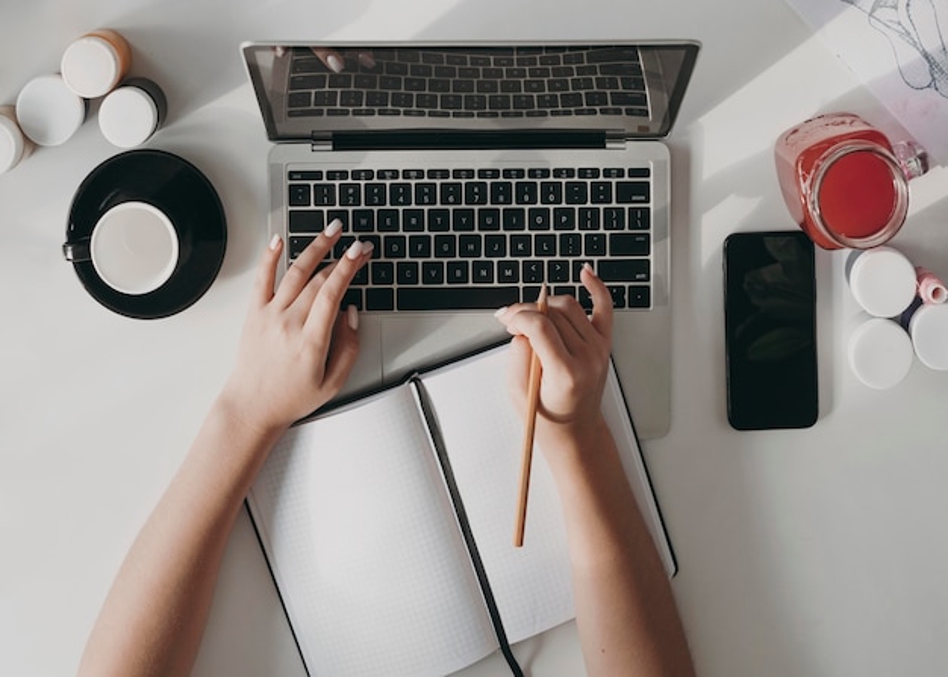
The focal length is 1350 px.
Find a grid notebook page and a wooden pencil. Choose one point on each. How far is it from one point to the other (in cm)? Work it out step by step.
Grid notebook page: pixel (495, 494), depth ≈ 100.8 cm
Wooden pencil: pixel (529, 436), depth ≈ 93.9 cm
Offset in the image plane ≈ 5.3 cm
Depth offset = 100.8 - 93.9 = 6.9 cm
Straight-line distance = √(offset in the image plane² + depth offset²) = √(5.3² + 6.9²) = 8.7 cm
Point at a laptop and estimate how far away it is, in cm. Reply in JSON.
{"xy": [482, 187], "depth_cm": 100.2}
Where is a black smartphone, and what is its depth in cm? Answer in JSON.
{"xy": [770, 330], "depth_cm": 101.8}
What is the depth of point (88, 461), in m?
1.02
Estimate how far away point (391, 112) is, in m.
0.97
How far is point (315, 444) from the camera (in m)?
1.00
